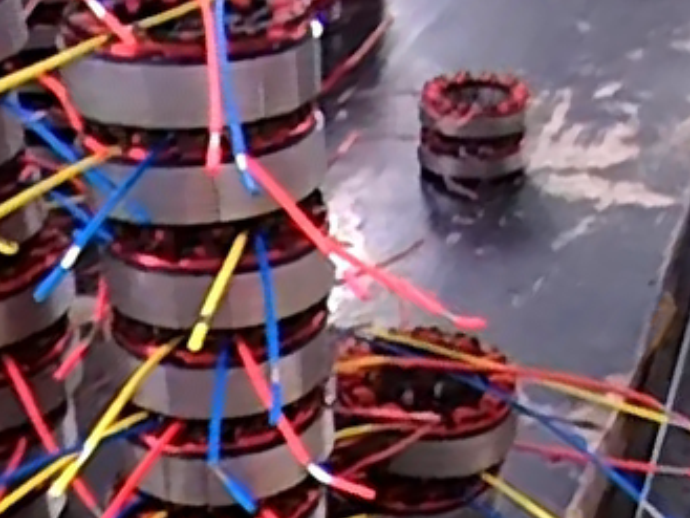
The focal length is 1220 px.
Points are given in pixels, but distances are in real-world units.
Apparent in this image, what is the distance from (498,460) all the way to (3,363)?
22.0 cm

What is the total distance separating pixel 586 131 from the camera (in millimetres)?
1005

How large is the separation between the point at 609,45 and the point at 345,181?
0.393m

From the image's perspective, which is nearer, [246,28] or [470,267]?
[246,28]

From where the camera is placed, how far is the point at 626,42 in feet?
3.928

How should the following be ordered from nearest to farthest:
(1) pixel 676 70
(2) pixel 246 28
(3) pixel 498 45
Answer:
(2) pixel 246 28 → (1) pixel 676 70 → (3) pixel 498 45

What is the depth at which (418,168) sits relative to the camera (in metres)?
0.938

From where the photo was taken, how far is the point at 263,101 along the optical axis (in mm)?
413

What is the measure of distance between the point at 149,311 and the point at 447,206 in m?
0.475

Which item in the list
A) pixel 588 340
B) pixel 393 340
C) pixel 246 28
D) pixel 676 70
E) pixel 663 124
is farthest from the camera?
pixel 676 70

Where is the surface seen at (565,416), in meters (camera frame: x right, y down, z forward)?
(0.119, 0.085, 0.653)

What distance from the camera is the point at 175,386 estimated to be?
1.485ft

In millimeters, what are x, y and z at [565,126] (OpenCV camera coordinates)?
(184, -110, 1016)

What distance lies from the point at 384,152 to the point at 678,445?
66.3 cm

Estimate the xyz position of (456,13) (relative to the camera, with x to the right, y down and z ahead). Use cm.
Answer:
(11.7, -25.8, 128.7)

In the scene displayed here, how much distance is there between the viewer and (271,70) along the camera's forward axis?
0.409 metres

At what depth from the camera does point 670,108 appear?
104.0 centimetres

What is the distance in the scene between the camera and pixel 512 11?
51.67 inches

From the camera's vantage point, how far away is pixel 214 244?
0.433 meters

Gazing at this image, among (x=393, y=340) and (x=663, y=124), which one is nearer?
(x=393, y=340)

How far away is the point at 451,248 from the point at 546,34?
516mm

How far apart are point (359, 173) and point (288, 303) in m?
0.515

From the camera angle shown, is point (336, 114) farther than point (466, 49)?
No
